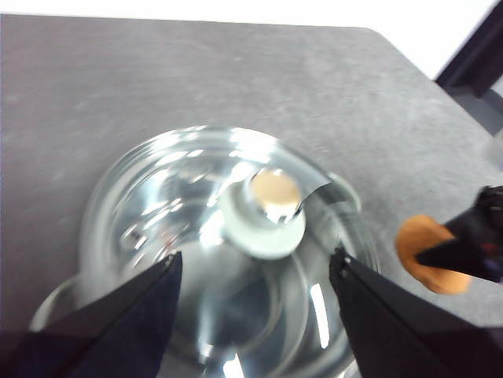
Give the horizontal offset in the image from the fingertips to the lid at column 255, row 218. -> 0.1 centimeters left.
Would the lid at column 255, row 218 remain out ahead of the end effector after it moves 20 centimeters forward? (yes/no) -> No.
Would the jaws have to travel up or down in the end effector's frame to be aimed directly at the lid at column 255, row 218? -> Down.
